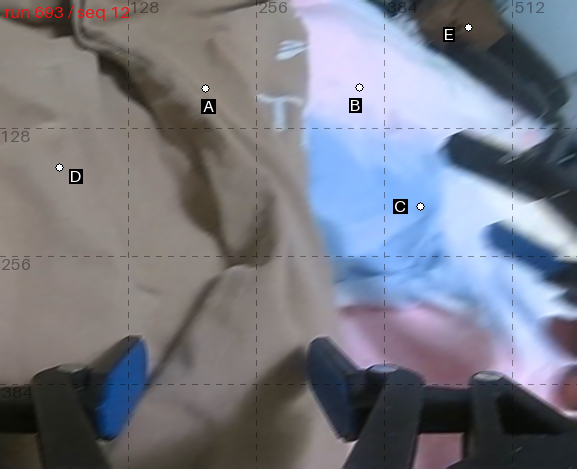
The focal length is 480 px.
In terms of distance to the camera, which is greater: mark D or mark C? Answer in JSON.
{"answer": "mark C"}
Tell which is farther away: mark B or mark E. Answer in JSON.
{"answer": "mark E"}
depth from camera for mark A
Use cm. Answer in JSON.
{"answer_cm": 23.8}
